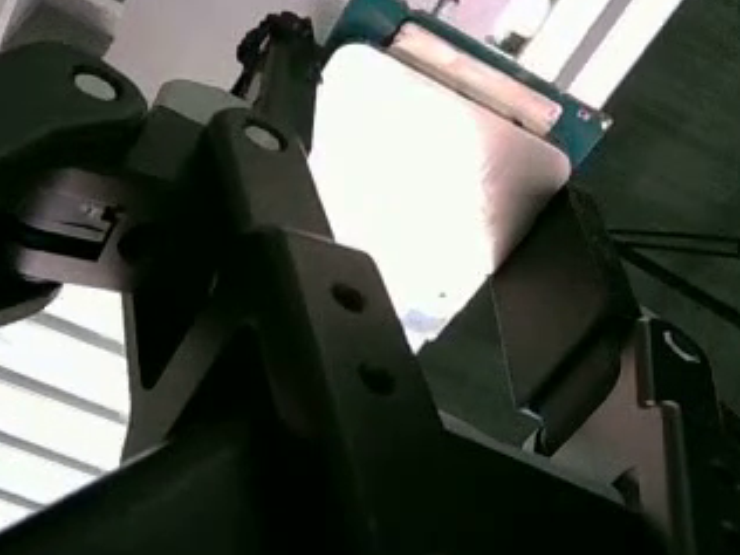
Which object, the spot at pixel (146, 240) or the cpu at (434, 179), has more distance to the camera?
cpu at (434, 179)
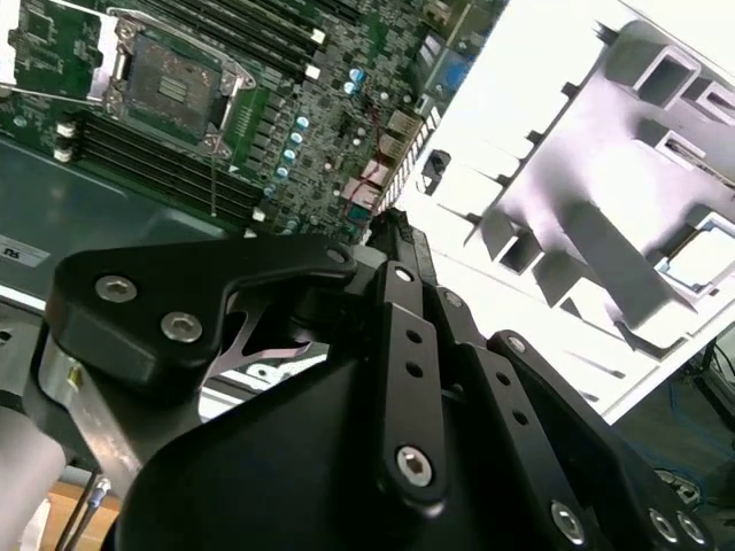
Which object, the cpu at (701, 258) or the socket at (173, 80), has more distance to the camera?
cpu
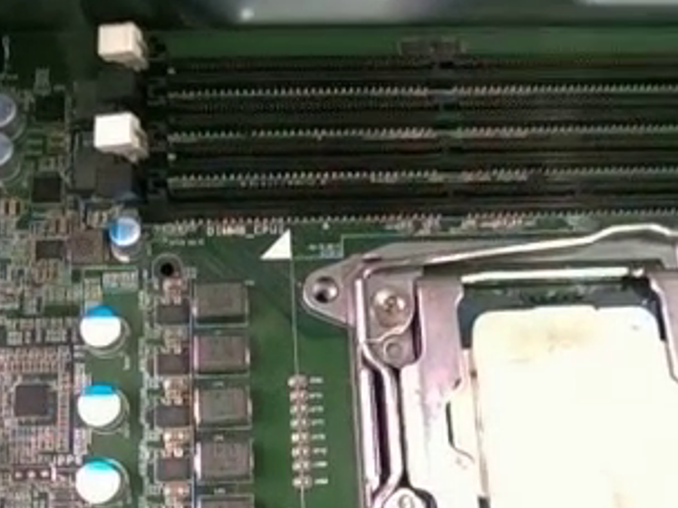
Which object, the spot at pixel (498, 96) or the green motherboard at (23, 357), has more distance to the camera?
spot at pixel (498, 96)
